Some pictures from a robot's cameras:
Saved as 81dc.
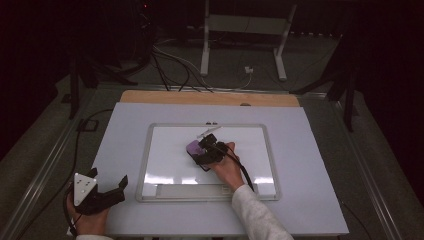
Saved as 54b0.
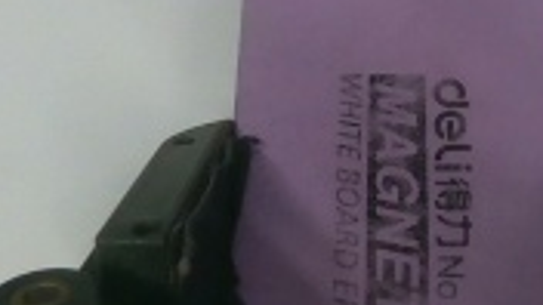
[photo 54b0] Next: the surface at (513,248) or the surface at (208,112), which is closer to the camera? The surface at (513,248) is the nearer one.
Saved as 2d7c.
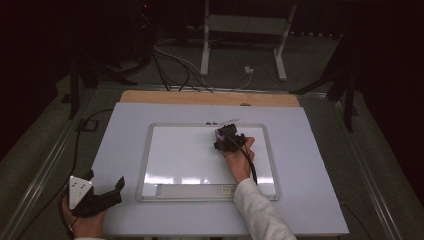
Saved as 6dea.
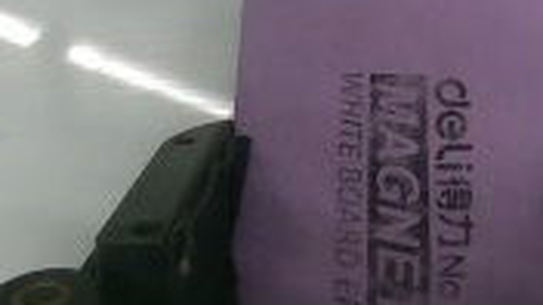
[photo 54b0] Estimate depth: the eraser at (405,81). It's roughly 8.7 centimetres from the lens.
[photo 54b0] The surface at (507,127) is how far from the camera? Roughly 8.3 centimetres.
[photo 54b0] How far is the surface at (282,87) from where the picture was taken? Approximately 9.0 centimetres.
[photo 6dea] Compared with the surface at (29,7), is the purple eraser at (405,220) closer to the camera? yes
